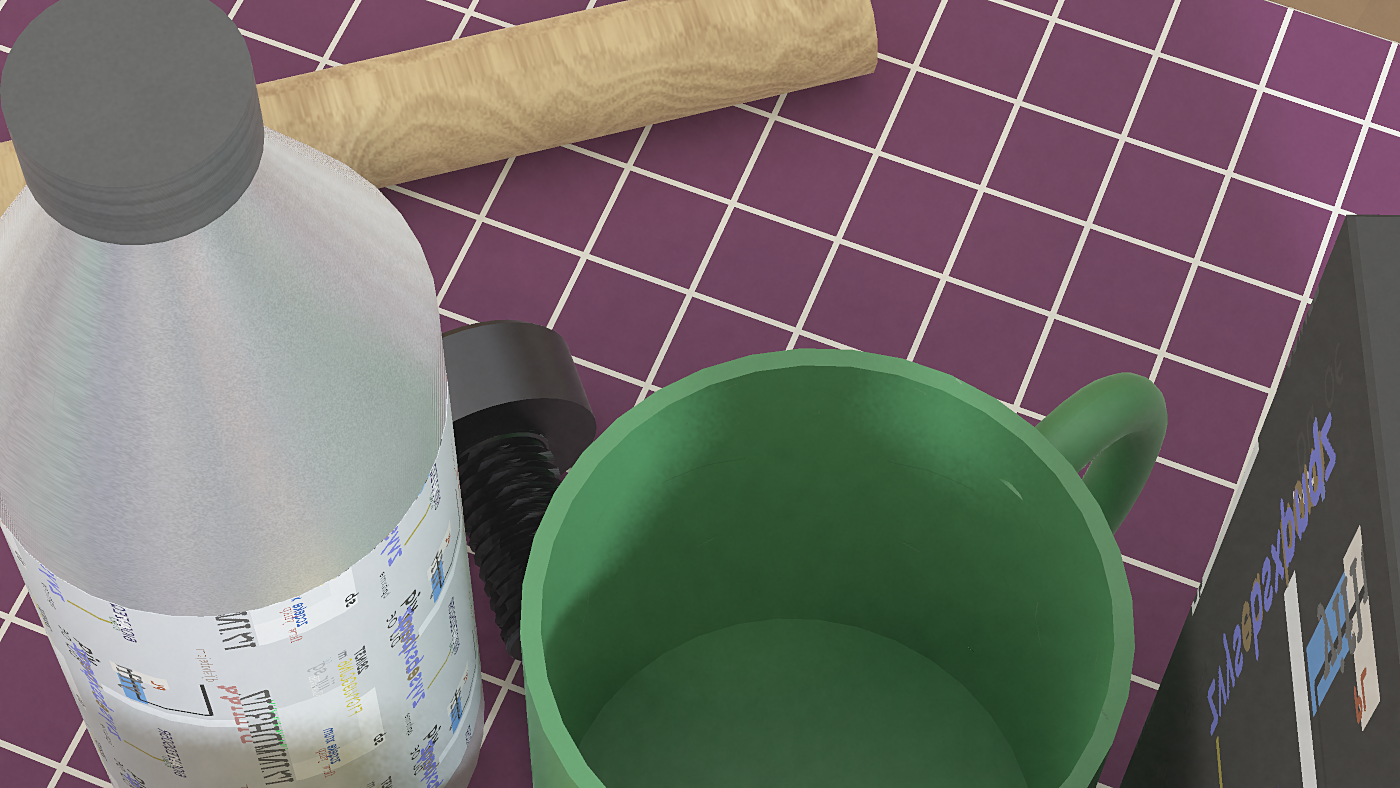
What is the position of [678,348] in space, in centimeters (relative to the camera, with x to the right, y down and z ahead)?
(-0.4, -0.9, 56.7)

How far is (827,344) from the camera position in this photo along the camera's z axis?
568mm

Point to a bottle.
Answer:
(225, 424)

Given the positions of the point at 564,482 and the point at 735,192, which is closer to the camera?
the point at 564,482

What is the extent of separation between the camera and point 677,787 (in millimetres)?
520

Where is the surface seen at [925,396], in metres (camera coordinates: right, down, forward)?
(0.035, 0.000, 0.455)

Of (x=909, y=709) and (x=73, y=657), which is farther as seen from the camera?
(x=909, y=709)

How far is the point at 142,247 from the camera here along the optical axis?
36.3 centimetres

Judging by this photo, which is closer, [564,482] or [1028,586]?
[564,482]

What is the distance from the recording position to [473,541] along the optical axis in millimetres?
525

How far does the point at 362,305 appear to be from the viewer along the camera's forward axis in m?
0.391

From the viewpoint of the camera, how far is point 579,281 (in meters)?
0.574

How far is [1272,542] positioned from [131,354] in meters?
0.148

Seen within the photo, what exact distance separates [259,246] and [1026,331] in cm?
23.0

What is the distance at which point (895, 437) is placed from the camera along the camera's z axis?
0.470m

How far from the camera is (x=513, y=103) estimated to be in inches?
22.31

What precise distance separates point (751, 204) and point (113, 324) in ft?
0.751
